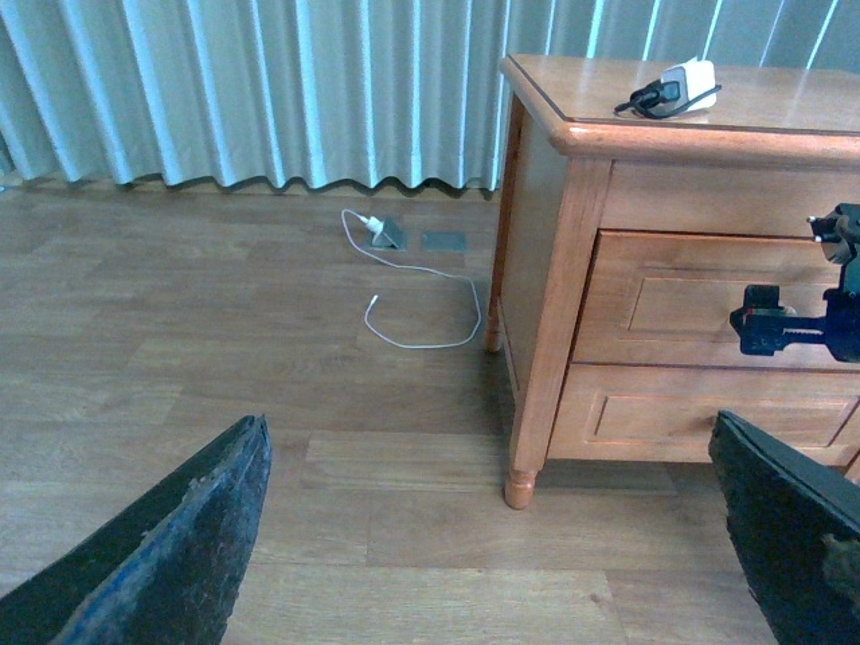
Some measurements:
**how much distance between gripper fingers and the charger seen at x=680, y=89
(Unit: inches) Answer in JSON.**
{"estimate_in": 17.1}

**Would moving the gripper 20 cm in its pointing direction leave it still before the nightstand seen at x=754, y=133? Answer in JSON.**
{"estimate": true}

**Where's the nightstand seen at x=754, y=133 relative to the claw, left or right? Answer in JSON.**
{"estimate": "right"}

